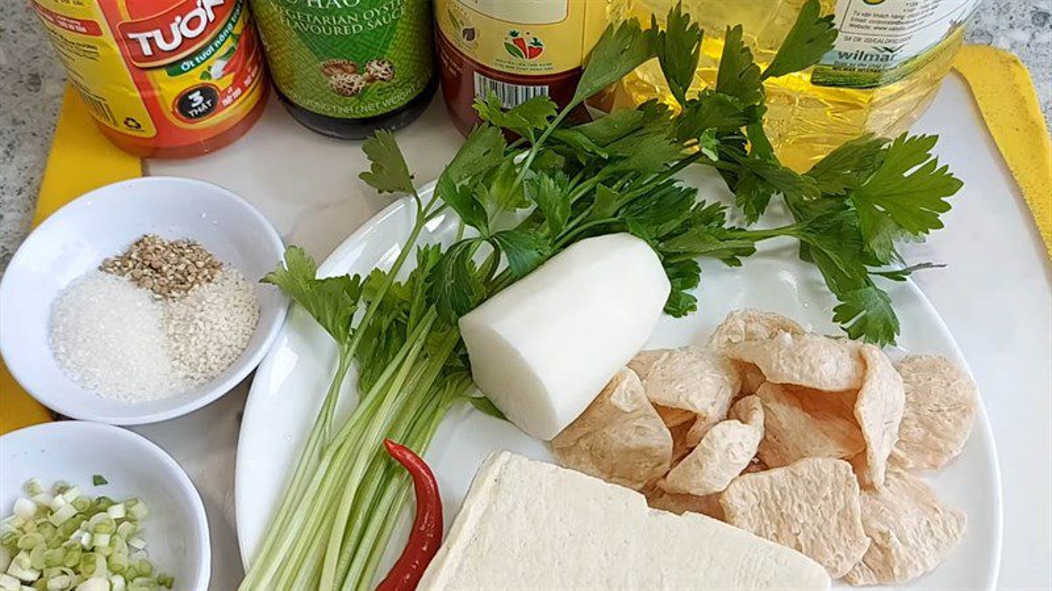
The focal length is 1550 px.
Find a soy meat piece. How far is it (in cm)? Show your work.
Pixel: (802, 510)
Endpoints: (729, 486), (868, 539)
Apparent size = √((868 - 729)² + (539 - 486)²) = 149 px
Actual size ≈ 4.7 cm
Distance = focal length · actual size / apparent size = 1550 · 4.7 / 149 = 48.9 cm
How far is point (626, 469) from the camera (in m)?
0.509
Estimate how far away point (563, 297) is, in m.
0.507
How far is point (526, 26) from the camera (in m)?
0.526
